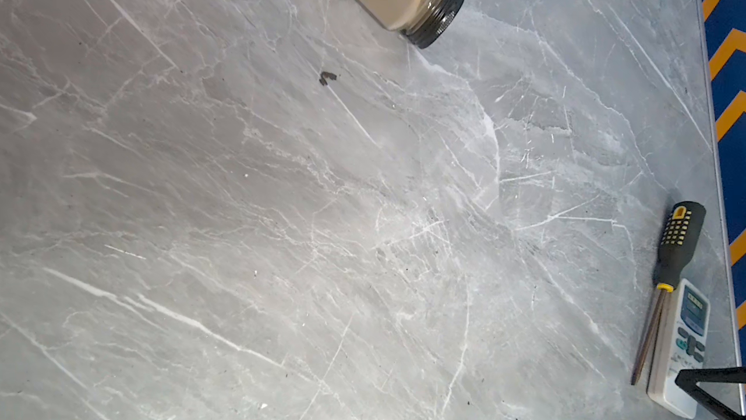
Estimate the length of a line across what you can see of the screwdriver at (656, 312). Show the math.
True span ~ 18.5 cm
Edges: (636, 384), (690, 201)
Apparent span = sqrt((690 - 636)**2 + (384 - 201)**2) = 191 px
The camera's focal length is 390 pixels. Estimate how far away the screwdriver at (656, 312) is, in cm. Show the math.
Depth = focal length * true span / apparent span = 390 * 18.5 / 191 = 37.8 cm
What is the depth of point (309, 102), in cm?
24.6
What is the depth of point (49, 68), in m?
0.187
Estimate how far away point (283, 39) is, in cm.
24.2
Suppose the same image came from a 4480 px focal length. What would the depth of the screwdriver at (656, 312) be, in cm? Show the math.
Depth = focal length * true span / apparent span = 4480 * 18.5 / 191 = 433.9 cm
